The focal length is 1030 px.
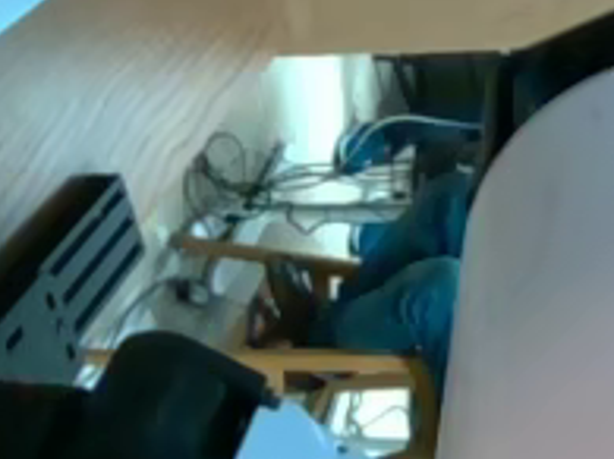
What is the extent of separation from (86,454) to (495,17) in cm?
56.9

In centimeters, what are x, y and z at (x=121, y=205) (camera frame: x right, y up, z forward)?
(-11.1, 1.4, 64.6)

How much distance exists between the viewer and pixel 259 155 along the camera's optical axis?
311.4cm

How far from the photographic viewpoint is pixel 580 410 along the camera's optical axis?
0.07 meters

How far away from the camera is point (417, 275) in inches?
79.00

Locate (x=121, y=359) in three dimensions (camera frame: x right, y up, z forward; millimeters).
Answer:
(-78, -57, 454)

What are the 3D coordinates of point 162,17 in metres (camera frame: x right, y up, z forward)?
(-0.099, 0.149, 0.734)

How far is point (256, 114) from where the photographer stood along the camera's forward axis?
3124mm

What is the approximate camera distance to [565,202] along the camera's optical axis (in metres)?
0.10

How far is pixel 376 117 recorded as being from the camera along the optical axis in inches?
142.42

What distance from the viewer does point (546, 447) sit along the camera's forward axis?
7.0cm

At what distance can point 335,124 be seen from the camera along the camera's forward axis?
3563 mm

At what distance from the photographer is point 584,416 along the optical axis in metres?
0.07
